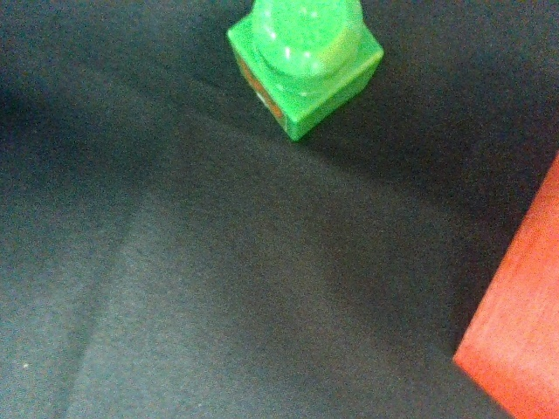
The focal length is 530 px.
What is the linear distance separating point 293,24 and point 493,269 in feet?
0.361

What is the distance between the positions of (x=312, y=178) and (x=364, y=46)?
0.173ft

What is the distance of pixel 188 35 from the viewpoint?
0.605 feet

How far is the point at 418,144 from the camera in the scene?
0.599ft

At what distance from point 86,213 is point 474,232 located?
0.439 ft

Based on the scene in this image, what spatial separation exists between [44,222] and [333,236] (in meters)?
0.101

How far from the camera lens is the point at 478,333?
0.172 metres

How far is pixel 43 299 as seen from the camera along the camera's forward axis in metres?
0.187

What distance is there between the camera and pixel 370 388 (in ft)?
0.602

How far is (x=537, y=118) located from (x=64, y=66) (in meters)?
0.163

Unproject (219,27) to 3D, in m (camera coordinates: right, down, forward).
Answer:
(-0.021, -0.063, 0.184)

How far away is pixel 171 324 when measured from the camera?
186mm

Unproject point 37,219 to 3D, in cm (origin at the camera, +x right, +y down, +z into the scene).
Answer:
(-8.4, 0.3, 18.7)

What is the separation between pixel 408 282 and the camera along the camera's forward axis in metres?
0.183

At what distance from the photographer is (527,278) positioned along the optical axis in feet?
0.495

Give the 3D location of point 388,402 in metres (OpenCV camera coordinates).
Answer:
(0.037, 0.066, 0.183)

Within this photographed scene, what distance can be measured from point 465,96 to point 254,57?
0.259ft

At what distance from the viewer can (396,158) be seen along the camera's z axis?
183mm
